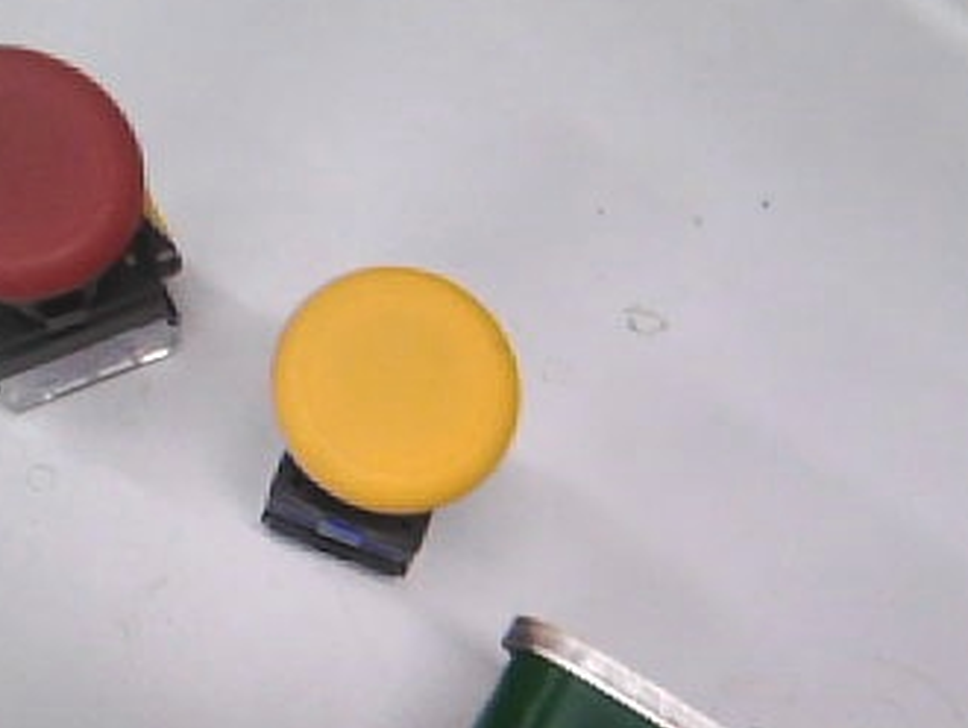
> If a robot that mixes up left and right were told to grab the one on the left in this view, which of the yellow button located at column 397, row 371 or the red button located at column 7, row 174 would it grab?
The yellow button.
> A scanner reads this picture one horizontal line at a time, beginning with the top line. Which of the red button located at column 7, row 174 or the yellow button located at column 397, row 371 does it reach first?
The red button.
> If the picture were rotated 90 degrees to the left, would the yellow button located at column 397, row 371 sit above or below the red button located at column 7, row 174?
Above.
